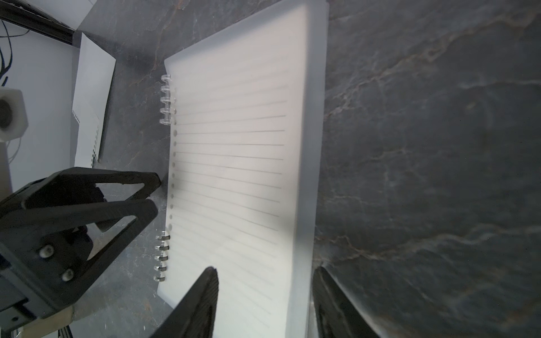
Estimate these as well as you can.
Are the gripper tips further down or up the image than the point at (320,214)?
down
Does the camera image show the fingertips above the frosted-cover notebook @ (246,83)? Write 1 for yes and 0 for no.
0
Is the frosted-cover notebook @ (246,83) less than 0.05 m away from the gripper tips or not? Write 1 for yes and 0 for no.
0
